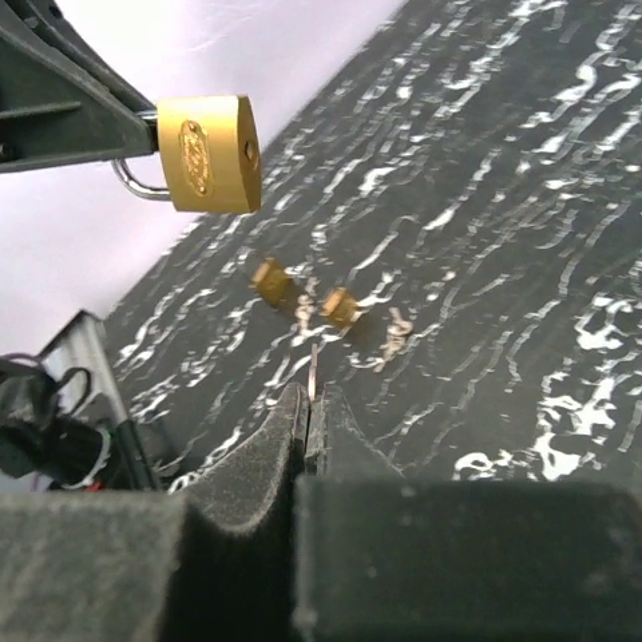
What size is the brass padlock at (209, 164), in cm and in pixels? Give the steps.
Physical size: about 4.6 cm
Edge pixels: (205, 98), (213, 212)
Size in the image = sqrt((213 - 205)^2 + (212 - 98)^2) = 114 px
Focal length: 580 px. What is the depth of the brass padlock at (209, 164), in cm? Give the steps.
Distance = focal length * physical size / size in the image = 580 * 4.6 / 114 = 23.4 cm
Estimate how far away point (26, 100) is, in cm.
25.1
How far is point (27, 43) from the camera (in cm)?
23.6
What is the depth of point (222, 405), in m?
0.537
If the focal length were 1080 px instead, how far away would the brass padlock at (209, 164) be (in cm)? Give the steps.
Distance = focal length * physical size / size in the image = 1080 * 4.6 / 114 = 43.6 cm
